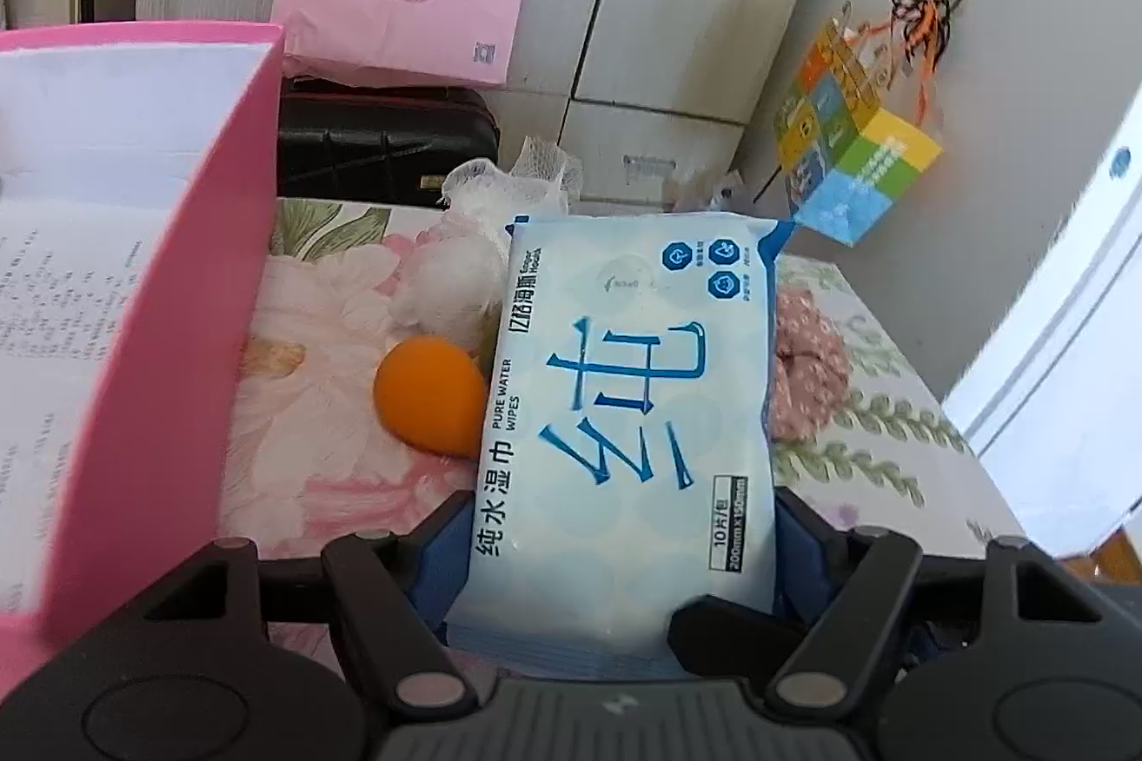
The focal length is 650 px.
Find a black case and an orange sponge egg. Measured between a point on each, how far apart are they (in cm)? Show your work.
Black case: at (365, 146), depth ≈ 71.7 cm
Orange sponge egg: at (428, 385), depth ≈ 22.6 cm
Gap in the image plane ≈ 35.0 cm
Depth gap = 71.7 − 22.6 = 49.1 cm
Total distance = √(gap in the image plane² + depth gap²) = √(35.0² + 49.1²) = 60.3 cm
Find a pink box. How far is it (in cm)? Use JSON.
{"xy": [95, 177], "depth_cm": 25.9}
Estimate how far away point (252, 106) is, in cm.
20.7
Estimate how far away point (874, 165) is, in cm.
72.2
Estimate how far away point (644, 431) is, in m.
0.15
